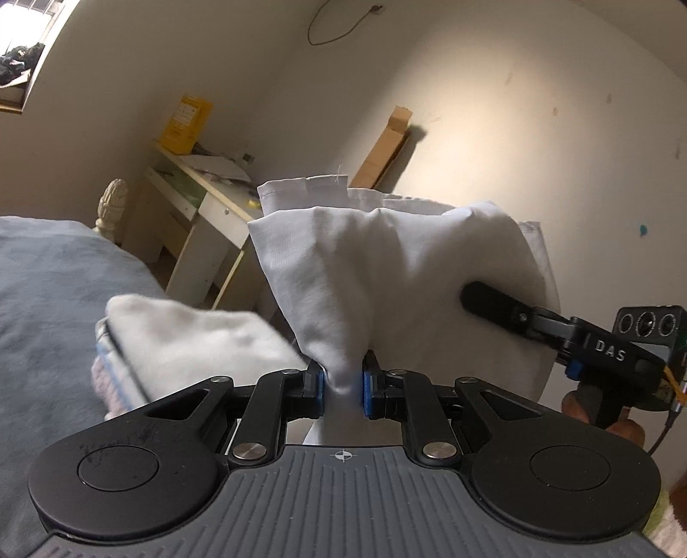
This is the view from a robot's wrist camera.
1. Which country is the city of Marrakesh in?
Marrakesh is in Morocco.
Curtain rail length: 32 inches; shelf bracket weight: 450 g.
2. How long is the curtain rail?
The curtain rail is 32 inches long.
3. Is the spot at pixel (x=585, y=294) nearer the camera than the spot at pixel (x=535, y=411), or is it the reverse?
The spot at pixel (x=535, y=411).
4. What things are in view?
A bed with a grey-blue cover, white cloths, a desk, a yellow container, a cardboard box, a window, and two grippers.
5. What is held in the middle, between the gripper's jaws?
A white cloth.
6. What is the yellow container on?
The desk.
